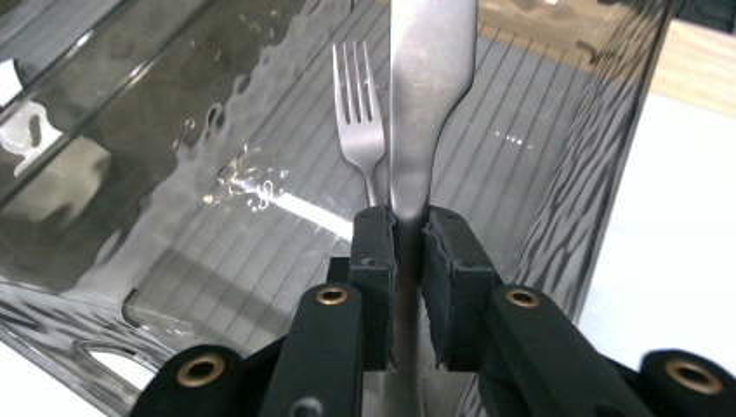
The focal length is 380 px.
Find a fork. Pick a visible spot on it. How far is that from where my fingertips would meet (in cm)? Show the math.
Where the fingertips would meet: at (397, 230), depth ≈ 11.2 cm
Fork: at (358, 125), depth ≈ 20.2 cm
Forward = object depth − fingertip depth = 20.2 − 11.2 = 9.0 cm
Right of the fingertips ≈ -1.4 cm
Down from the fingertips ≈ -5.1 cm
Straight-line distance = √(forward² + right² + down²) = √(9.0² + (-1.4)² + (-5.1)²) = 10.4 cm
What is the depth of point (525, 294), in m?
0.070
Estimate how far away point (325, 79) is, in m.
0.217
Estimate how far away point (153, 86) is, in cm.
13.3
